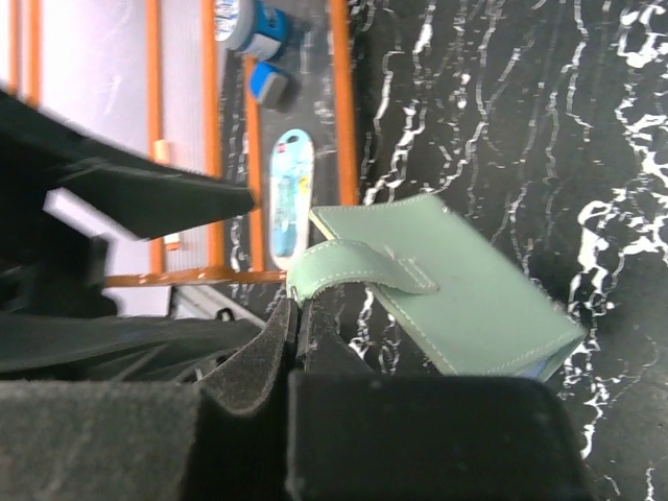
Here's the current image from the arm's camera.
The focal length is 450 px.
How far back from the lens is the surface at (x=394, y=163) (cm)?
Looks like 45.9 centimetres.
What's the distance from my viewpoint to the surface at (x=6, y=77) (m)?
That's 0.559 metres.
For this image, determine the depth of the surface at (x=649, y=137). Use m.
About 0.304 metres.
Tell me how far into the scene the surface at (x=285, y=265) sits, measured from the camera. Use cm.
53.9 centimetres.
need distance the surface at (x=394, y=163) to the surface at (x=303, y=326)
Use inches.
Straight line: 14.4 inches.
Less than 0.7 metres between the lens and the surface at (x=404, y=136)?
yes
